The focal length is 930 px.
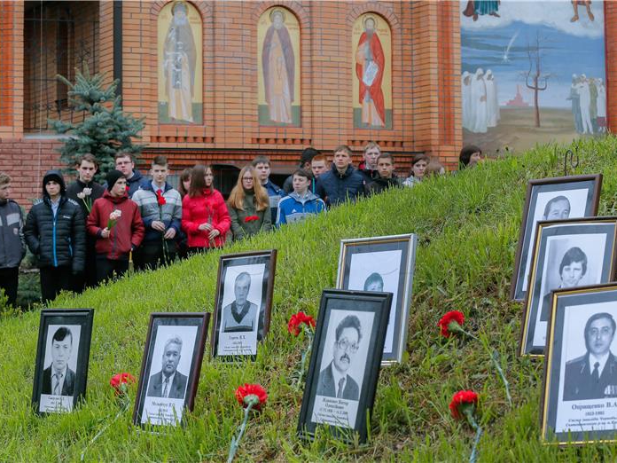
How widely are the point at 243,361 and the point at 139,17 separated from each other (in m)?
14.3

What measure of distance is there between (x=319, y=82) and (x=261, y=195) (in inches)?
361

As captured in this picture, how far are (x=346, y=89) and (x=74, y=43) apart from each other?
567 centimetres

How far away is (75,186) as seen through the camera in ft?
34.4

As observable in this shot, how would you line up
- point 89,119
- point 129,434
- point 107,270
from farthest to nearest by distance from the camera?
point 89,119, point 107,270, point 129,434

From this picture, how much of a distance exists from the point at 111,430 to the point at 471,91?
683 inches

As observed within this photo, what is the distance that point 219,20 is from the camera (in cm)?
1841

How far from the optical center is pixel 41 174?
56.8ft

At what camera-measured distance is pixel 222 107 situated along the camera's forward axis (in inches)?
721

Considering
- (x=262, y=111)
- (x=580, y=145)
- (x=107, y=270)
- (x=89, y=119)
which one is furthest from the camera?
(x=262, y=111)

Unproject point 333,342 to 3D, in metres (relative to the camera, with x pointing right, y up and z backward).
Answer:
(0.10, -0.44, -3.68)

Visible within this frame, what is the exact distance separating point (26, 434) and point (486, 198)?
10.7 ft

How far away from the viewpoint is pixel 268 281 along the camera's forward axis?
4693 mm

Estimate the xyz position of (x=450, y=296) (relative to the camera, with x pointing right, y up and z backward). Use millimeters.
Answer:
(714, -327, -4682)

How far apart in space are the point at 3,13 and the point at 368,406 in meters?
15.8

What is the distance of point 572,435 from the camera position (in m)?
3.01

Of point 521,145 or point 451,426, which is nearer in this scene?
point 451,426

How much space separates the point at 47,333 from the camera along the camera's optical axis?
503cm

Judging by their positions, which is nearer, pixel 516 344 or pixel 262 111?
pixel 516 344

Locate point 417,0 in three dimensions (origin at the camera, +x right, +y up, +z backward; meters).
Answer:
(2.34, 4.97, -20.11)

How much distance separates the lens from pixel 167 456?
3.79 m

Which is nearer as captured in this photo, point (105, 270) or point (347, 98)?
point (105, 270)

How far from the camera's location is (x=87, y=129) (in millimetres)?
13794
